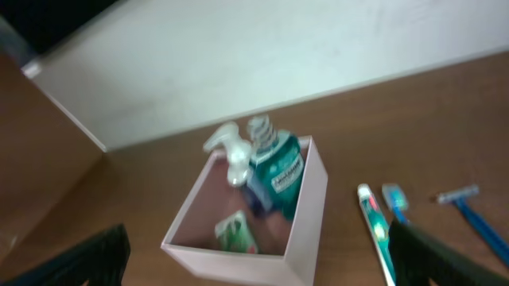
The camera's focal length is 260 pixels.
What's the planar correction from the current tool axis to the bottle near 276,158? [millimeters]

right: 30, down: 91

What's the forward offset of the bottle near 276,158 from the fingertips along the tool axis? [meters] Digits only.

0.230

